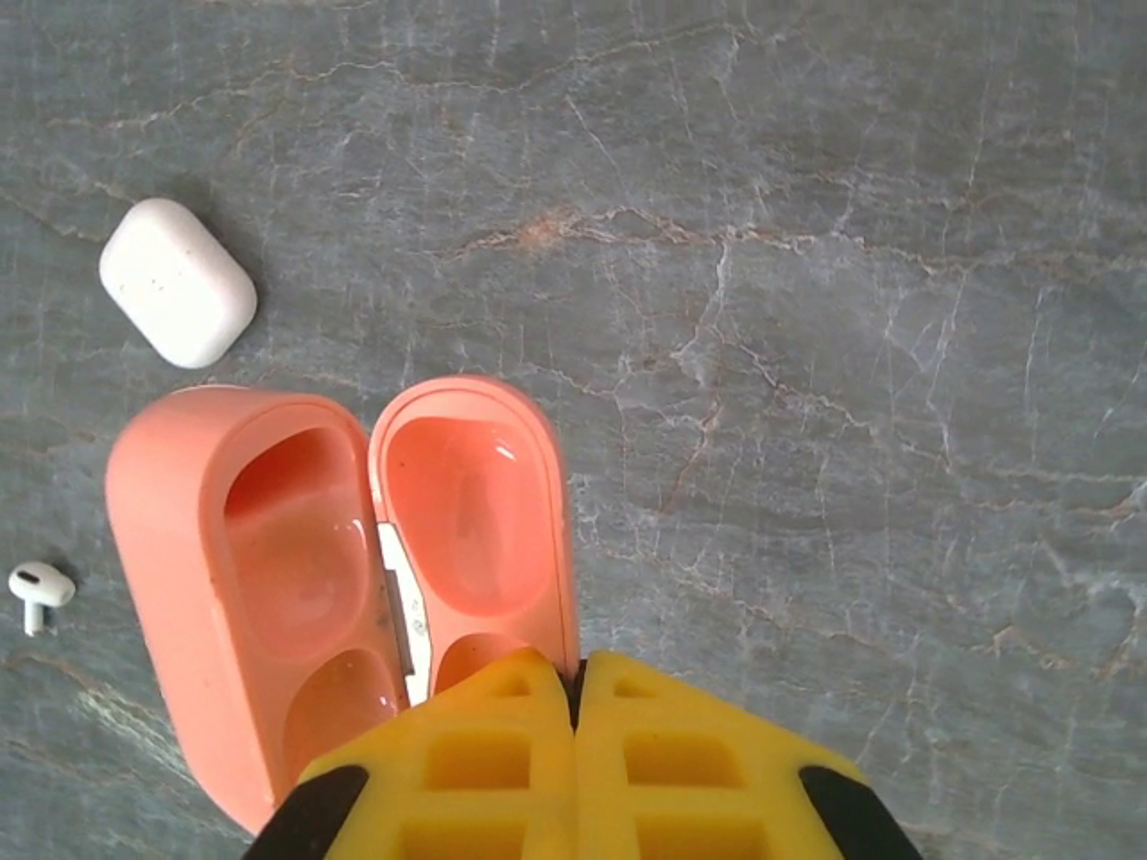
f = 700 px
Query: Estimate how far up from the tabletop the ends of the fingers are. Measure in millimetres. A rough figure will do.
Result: 142
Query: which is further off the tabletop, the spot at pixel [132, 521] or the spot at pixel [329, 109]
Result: spot at pixel [132, 521]
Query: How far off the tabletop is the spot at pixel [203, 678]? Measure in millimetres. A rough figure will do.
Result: 167
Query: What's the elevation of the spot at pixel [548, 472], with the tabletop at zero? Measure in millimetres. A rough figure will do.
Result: 158
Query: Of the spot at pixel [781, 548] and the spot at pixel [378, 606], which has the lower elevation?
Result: spot at pixel [781, 548]
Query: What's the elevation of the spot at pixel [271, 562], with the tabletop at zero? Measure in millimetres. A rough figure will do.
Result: 164
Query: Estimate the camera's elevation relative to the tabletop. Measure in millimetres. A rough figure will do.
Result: 230
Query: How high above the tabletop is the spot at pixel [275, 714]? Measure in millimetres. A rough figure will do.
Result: 166
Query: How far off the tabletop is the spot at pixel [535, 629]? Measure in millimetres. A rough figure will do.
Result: 154
